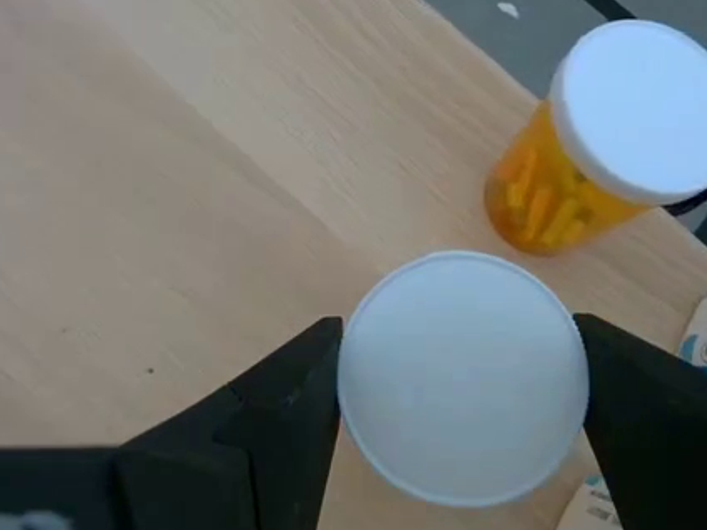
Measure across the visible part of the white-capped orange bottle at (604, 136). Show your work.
Actual size ≈ 4.0 cm
Edges: (570, 51), (636, 213)
Size in the image = √((636 − 570)² + (213 − 51)²) = 175 px
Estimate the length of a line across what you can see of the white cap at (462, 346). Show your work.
Actual size ≈ 4.4 cm
Edges: (462, 251), (462, 505)
Size in the image = 505 − 251 = 254 px
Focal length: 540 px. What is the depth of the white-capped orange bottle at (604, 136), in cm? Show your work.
Depth = focal length × actual size / size in the image = 540 × 4.0 / 175 = 12.3 cm
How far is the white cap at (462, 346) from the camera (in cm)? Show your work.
Depth = focal length × actual size / size in the image = 540 × 4.4 / 254 = 9.4 cm
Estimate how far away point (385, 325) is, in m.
0.098
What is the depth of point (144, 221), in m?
0.160
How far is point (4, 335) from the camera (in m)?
0.146
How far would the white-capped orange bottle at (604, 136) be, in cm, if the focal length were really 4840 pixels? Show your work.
Depth = focal length × actual size / size in the image = 4840 × 4.0 / 175 = 110.6 cm
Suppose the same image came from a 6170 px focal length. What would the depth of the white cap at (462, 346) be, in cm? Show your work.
Depth = focal length × actual size / size in the image = 6170 × 4.4 / 254 = 106.9 cm
